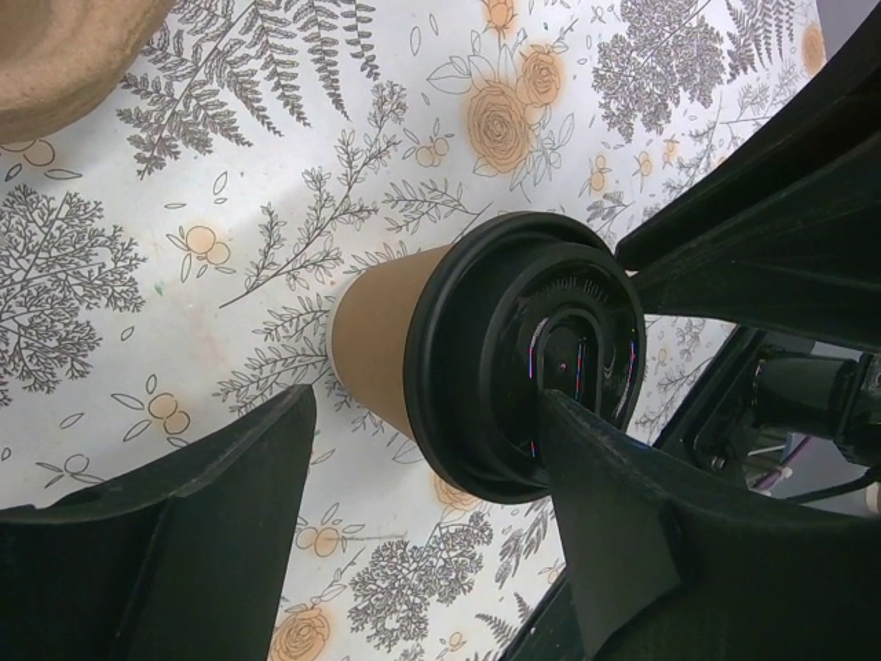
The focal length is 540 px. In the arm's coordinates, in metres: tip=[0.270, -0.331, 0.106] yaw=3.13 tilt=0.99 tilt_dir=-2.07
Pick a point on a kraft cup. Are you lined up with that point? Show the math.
Kraft cup: at (432, 329)
Going straight down, the gripper lands at: (424, 400)
Gap right in the image ≈ -0.002 m
Gap up in the image ≈ 0.019 m
Image right, in the arm's axes = (cos(yaw), sin(yaw)) = (cos(3.13), sin(3.13)) = (-1.000, 0.012)
Image up, in the arm's axes = (-sin(yaw), cos(yaw)) = (-0.012, -1.000)
Move = gap right · image right + gap up · image up = -0.002 · (-1.000, 0.012) + 0.019 · (-0.012, -1.000) = (0.002, -0.019) m
Goal = tip + move = (0.270, -0.331) + (0.002, -0.019) = (0.272, -0.350) m
Length of the move = √(0.002² + (-0.019)²) = 0.019 m
Lined up (within 0.02 m)? 0.019 < 0.02, so yes
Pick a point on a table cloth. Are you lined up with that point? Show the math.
Table cloth: at (285, 145)
Going straight down, the gripper lands at: (424, 400)
Gap right in the image ≈ -0.009 m
Gap up in the image ≈ 0.088 m
Image right, in the arm's axes = (cos(yaw), sin(yaw)) = (cos(3.13), sin(3.13)) = (-1.000, 0.012)
Image up, in the arm's axes = (-sin(yaw), cos(yaw)) = (-0.012, -1.000)
Move = gap right · image right + gap up · image up = -0.009 · (-1.000, 0.012) + 0.088 · (-0.012, -1.000) = (0.008, -0.088) m
Goal = tip + move = (0.270, -0.331) + (0.008, -0.088) = (0.278, -0.419) m
Length of the move = √(0.008² + (-0.088)²) = 0.088 m
Lined up (within 0.02 m)? 0.088 ≥ 0.02, so no
